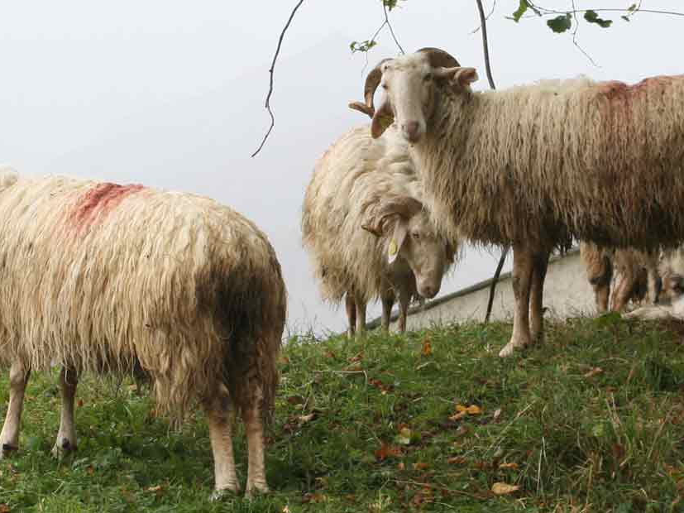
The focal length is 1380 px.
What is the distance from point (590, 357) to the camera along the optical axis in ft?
22.1

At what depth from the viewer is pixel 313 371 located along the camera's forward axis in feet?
22.8

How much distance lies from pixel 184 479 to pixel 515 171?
7.62 feet

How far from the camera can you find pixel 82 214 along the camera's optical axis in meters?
5.57

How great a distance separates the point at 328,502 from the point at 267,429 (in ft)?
2.37

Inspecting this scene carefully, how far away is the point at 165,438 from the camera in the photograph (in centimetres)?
611

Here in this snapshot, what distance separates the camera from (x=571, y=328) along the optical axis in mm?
7539

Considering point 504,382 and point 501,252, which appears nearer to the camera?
point 504,382

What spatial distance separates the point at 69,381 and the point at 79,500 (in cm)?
76

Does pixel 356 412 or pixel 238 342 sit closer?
pixel 238 342

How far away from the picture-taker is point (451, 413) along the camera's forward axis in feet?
20.5

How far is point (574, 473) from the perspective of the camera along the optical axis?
213 inches

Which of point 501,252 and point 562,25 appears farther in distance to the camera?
point 501,252

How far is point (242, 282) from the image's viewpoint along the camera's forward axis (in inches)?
203

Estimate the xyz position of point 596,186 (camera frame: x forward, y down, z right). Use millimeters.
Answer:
(6466, -329, 1199)

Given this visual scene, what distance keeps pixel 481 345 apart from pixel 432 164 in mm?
1078

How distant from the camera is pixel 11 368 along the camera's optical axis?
235 inches

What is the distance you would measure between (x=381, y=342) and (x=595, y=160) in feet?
5.69

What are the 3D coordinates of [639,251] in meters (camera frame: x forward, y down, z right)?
(6.98, -0.03, 1.52)

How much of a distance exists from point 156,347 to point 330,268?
14.7 ft

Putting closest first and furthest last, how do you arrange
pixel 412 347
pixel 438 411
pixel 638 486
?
1. pixel 638 486
2. pixel 438 411
3. pixel 412 347

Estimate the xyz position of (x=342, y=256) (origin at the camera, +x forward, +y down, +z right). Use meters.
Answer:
(9.27, 0.00, 0.01)

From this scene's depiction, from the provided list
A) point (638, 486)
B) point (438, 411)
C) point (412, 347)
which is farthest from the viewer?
point (412, 347)
